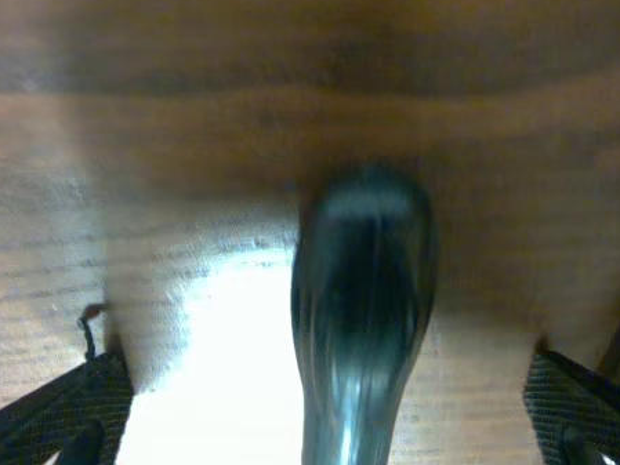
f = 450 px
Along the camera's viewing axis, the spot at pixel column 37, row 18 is 7 centimeters out.
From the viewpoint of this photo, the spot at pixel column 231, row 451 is 11 centimeters away.
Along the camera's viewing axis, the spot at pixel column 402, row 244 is 7 centimeters out.
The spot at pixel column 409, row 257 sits 7 centimeters from the camera.
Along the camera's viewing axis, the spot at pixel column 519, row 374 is 10 centimeters out.
